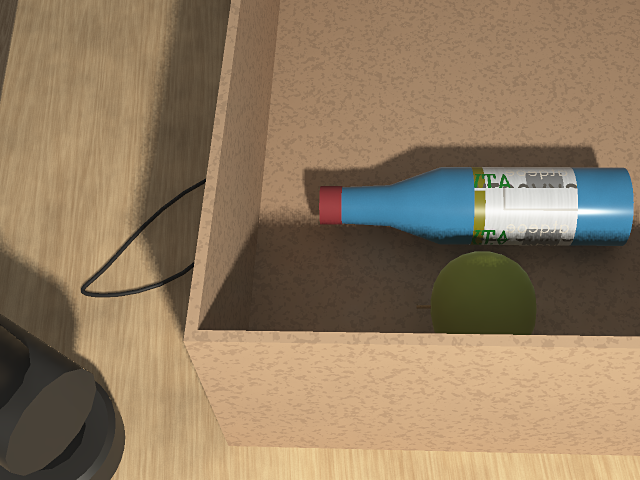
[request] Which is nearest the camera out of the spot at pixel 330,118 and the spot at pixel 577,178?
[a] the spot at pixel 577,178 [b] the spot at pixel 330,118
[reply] a
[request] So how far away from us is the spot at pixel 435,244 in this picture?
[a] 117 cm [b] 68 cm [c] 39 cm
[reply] b
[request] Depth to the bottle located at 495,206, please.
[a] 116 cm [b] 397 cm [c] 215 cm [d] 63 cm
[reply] d
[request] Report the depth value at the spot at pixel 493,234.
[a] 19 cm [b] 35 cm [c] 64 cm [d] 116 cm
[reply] c
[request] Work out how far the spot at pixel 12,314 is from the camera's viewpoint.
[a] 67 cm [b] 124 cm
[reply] a
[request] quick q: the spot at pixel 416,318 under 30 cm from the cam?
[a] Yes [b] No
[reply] b
